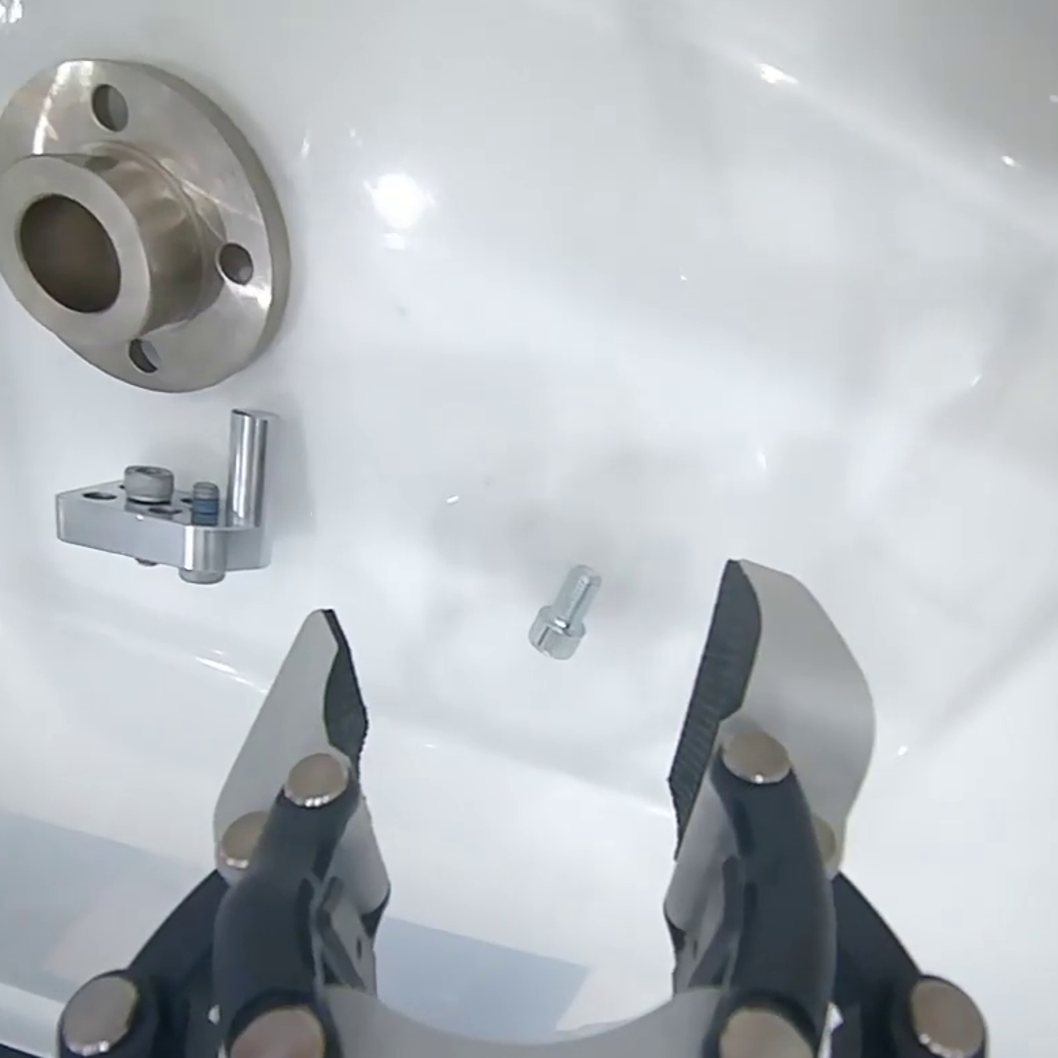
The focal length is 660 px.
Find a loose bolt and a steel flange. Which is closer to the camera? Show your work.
Loose bolt: pixel (562, 613), depth ≈ 16.6 cm
Steel flange: pixel (139, 227), depth ≈ 10.7 cm
Comparison: 10.7 < 16.6
Closer to the camera: steel flange
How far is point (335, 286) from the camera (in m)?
0.129
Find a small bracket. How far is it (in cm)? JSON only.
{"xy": [174, 513], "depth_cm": 15.0}
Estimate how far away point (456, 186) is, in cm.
11.6
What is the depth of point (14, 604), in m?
0.191
